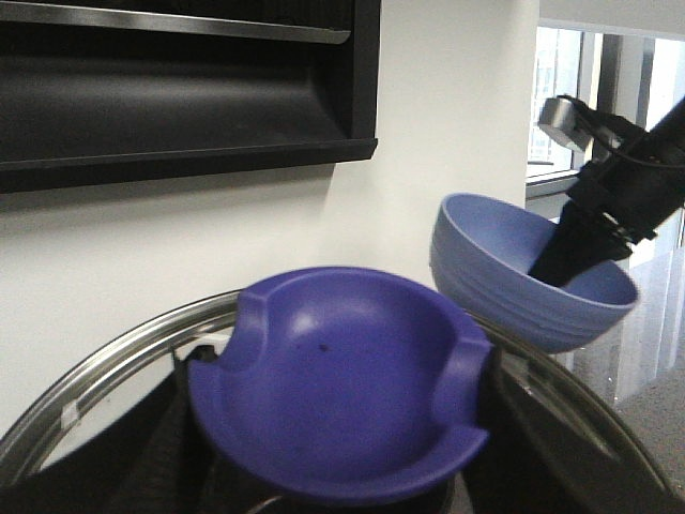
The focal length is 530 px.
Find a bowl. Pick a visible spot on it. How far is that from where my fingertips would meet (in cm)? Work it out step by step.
Where the fingertips would meet: pixel (341, 385), depth ≈ 11.6 cm
Bowl: pixel (502, 272), depth ≈ 32.1 cm
Forward = object depth - fingertip depth = 32.1 - 11.6 = 20.5 cm
Right of the fingertips ≈ 9.7 cm
Down from the fingertips ≈ -1.1 cm
Distance = sqrt(forward^2 + right^2 + down^2) = sqrt(20.5^2 + 9.7^2 + (-1.1)^2) = 22.7 cm
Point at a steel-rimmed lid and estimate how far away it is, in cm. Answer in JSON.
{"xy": [95, 369], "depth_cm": 15.5}
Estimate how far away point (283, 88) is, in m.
0.518
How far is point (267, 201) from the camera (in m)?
0.576
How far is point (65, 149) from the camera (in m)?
0.398
